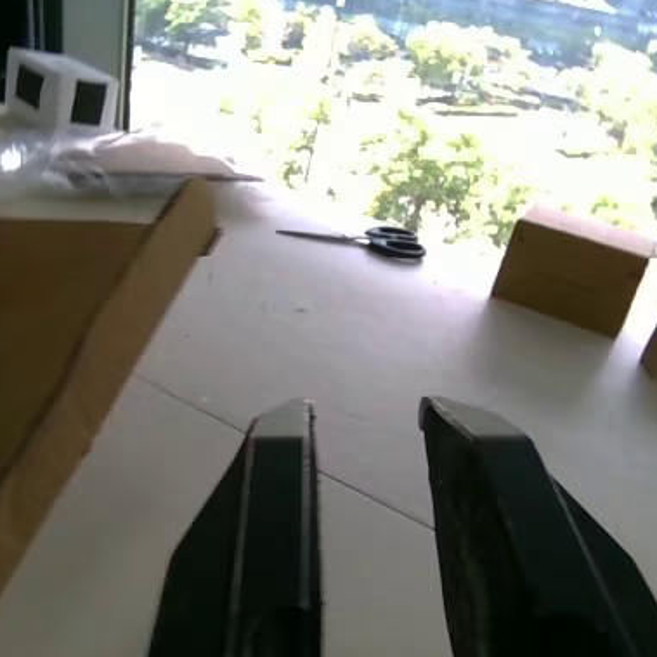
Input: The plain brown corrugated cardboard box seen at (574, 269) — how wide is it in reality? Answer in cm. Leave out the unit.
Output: 9.8
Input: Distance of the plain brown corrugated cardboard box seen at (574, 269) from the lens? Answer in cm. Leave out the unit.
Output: 50.2
